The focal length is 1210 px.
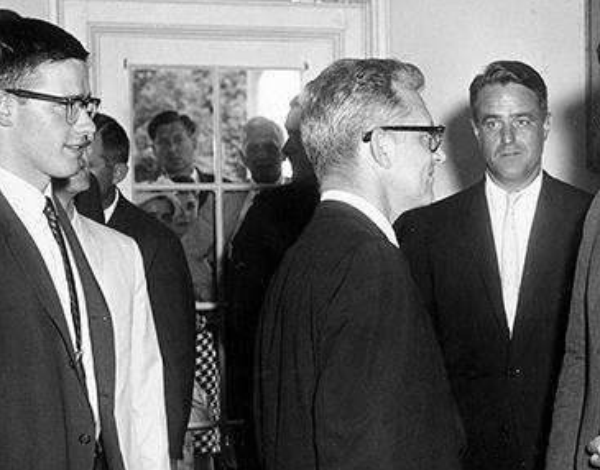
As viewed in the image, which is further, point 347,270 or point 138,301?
point 138,301

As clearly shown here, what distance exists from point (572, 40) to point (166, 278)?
218cm

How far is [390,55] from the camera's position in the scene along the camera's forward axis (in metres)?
4.86

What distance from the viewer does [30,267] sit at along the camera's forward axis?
2174 mm

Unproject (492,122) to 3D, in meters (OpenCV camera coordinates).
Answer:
(0.58, -0.34, 3.66)

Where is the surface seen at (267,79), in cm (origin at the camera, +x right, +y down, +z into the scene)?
(-13, -63, 494)

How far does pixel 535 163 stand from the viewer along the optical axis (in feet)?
11.9

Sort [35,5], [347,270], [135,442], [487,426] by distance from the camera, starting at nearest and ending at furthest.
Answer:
[347,270]
[135,442]
[487,426]
[35,5]

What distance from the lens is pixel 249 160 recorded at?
16.2 ft

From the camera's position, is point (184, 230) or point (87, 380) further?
point (184, 230)

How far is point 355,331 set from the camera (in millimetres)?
1945

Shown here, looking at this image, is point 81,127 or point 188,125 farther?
point 188,125

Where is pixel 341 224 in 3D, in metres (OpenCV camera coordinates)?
(0.07, -0.02, 2.06)

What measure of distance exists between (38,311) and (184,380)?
4.75 ft

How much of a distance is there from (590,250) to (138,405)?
103 cm

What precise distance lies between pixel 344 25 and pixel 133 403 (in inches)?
102

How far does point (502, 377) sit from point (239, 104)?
1.96 m

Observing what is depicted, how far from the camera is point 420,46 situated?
190 inches

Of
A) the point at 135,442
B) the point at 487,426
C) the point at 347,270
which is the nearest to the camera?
the point at 347,270

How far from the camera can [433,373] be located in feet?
6.67

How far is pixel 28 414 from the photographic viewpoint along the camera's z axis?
2100 mm

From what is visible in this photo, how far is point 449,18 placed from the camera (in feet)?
15.9

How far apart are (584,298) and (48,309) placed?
1.06 meters
